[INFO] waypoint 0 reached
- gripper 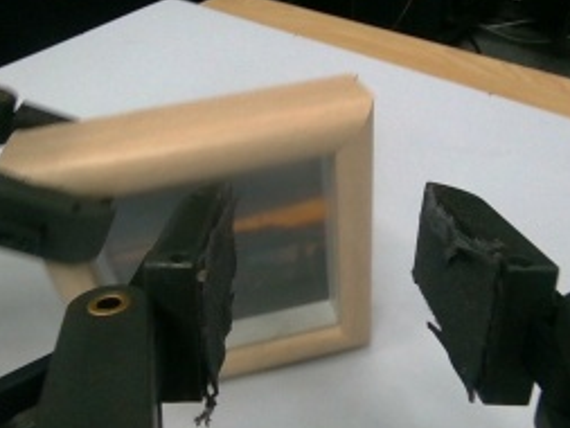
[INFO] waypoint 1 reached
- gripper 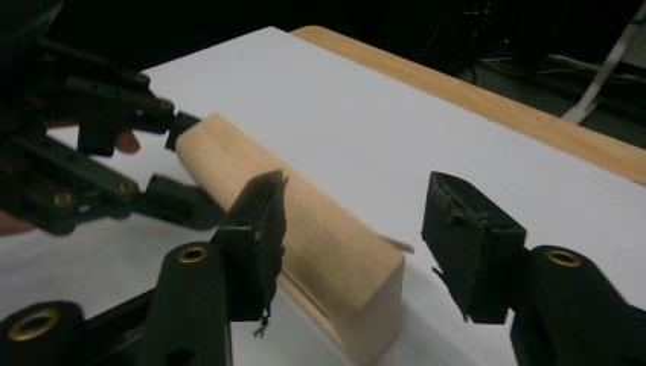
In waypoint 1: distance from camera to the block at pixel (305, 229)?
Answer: 13.2 cm
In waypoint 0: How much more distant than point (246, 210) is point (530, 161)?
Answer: 14.5 cm
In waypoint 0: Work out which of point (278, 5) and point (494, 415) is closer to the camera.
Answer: point (494, 415)
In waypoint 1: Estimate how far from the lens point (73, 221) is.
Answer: 13.0 cm
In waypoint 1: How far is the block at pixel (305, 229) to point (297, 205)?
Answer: 1.2 cm
